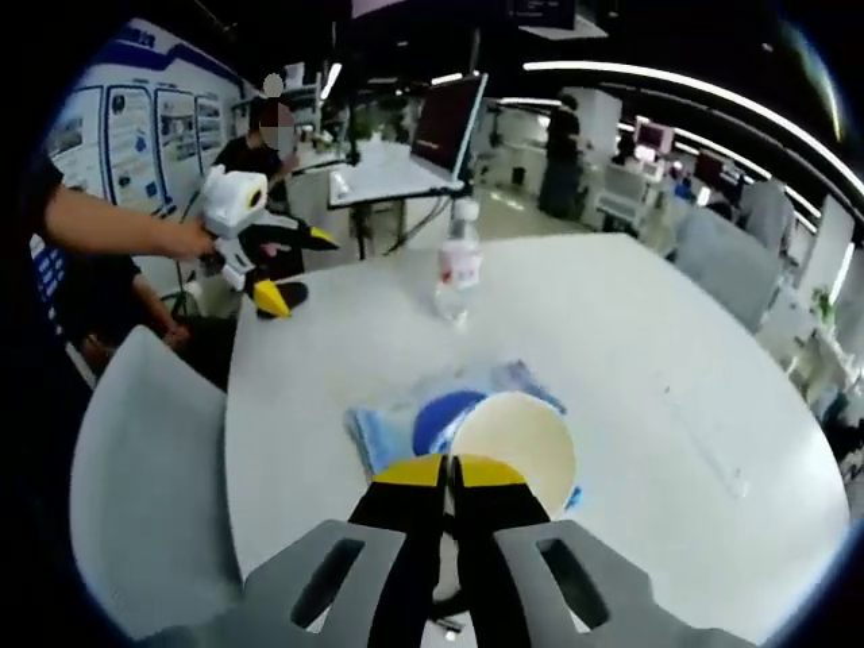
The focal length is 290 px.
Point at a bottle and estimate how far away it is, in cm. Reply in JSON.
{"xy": [461, 257], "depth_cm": 36.0}
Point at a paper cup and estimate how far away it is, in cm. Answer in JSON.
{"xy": [515, 428], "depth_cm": 13.0}
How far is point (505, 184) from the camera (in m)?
4.323
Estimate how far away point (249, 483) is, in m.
0.217
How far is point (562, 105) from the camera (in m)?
2.676
